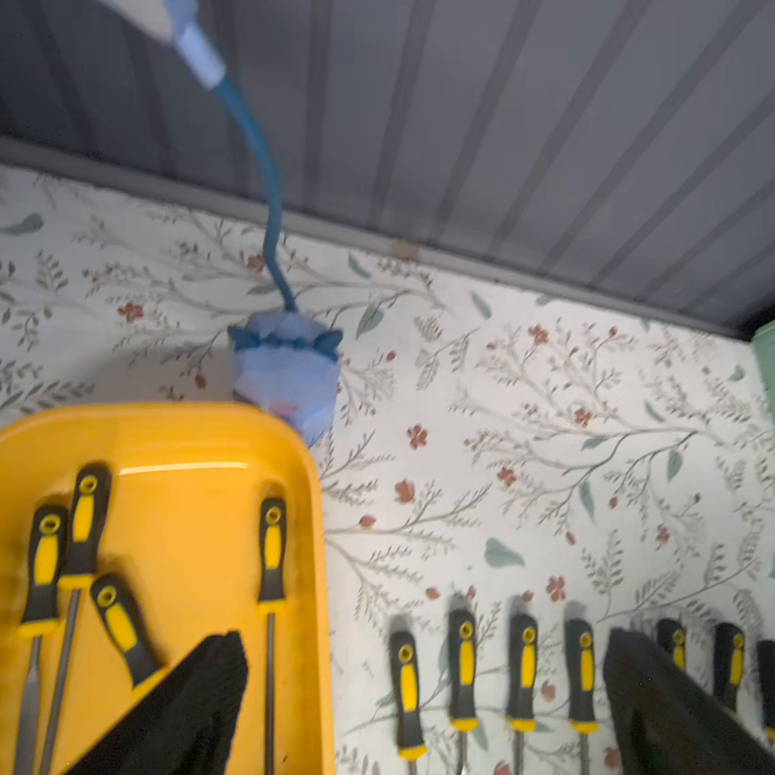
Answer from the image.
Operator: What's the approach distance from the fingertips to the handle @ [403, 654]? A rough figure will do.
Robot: 5 inches
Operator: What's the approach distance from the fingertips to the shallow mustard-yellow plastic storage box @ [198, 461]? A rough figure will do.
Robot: 7 inches
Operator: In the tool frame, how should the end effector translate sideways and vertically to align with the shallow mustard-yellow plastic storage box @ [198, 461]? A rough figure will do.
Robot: Left 5 inches / down 3 inches
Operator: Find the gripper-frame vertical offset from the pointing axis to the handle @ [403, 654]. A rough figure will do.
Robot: Down 6 inches
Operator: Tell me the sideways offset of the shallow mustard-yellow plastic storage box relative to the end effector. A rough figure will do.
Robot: Left 5 inches
